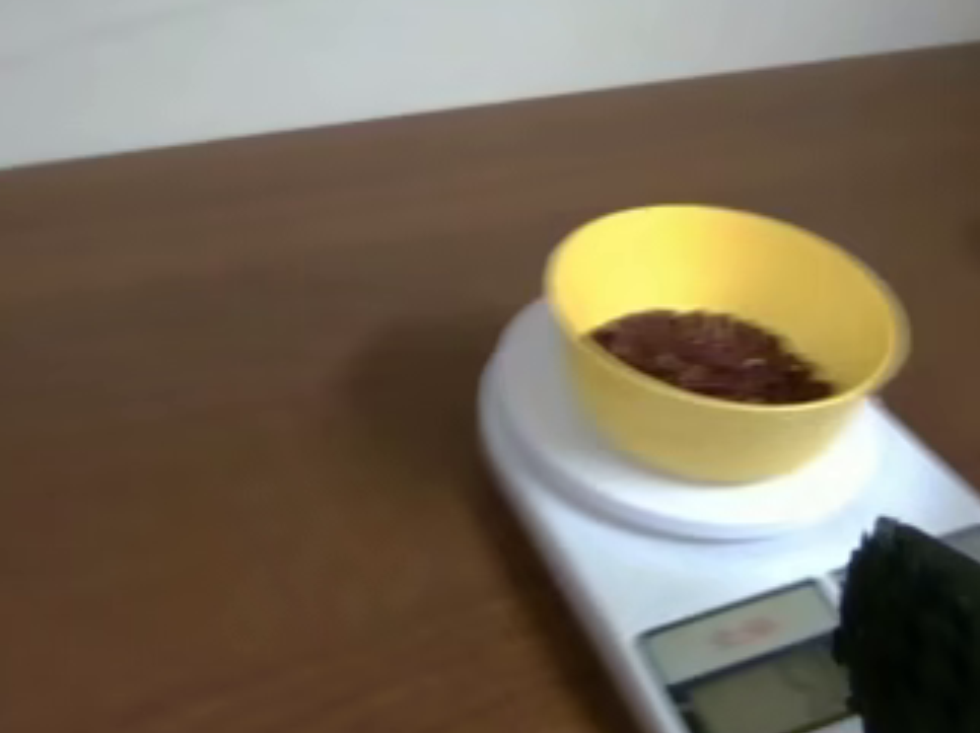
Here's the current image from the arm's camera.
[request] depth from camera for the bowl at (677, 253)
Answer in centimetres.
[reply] 39.9
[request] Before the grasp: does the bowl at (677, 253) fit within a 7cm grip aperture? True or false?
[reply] False
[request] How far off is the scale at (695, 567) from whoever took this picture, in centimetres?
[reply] 32.0
